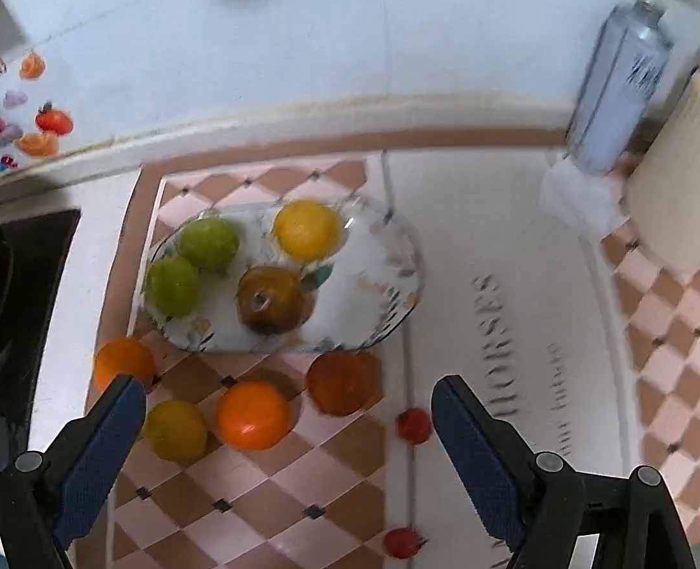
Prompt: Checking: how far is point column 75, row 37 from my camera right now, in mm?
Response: It's roughly 293 mm from the lens.

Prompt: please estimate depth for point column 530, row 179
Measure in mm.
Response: Maybe 439 mm.

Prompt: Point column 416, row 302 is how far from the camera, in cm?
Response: Looks like 35.0 cm.

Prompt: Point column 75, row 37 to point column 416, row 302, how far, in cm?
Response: That's roughly 45.5 cm.

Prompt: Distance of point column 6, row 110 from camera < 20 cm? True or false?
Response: False

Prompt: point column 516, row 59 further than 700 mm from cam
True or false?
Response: False

